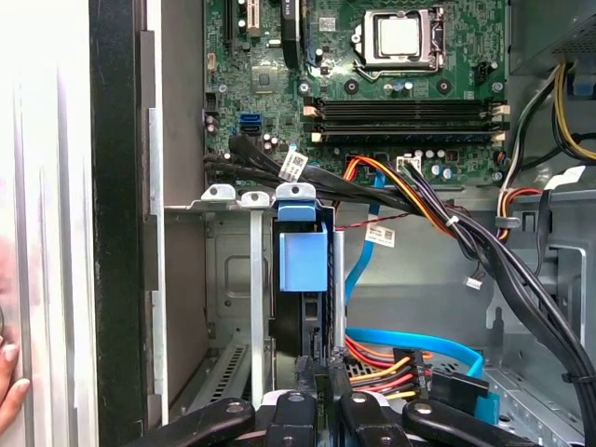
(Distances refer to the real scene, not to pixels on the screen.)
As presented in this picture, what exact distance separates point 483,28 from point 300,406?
0.323 metres

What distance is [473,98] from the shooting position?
0.974ft

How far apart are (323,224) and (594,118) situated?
0.287 meters

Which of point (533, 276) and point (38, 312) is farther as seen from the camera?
point (38, 312)

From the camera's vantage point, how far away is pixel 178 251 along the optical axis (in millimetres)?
242

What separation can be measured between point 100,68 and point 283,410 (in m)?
0.143

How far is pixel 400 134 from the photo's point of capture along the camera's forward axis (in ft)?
0.906

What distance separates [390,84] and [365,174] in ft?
0.252

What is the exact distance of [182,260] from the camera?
0.248 meters

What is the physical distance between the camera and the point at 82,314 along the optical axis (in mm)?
327

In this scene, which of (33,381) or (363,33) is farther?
(33,381)

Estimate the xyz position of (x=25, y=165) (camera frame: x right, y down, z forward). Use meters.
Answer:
(-0.241, -0.057, 0.325)

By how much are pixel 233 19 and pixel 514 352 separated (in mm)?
350

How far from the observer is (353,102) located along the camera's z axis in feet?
0.958

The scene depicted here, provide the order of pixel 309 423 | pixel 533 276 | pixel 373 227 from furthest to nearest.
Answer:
1. pixel 373 227
2. pixel 533 276
3. pixel 309 423

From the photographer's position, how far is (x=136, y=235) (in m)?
0.147

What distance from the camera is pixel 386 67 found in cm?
29.4

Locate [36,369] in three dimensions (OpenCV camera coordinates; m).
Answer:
(-0.235, 0.127, 0.330)

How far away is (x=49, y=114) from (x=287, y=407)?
342 mm

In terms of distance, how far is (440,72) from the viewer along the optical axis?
296 millimetres

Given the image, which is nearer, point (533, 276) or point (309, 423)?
point (309, 423)

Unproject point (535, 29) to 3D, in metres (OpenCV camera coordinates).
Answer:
(0.178, -0.149, 0.273)

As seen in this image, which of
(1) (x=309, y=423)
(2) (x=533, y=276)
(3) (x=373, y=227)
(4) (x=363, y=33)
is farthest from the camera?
(4) (x=363, y=33)
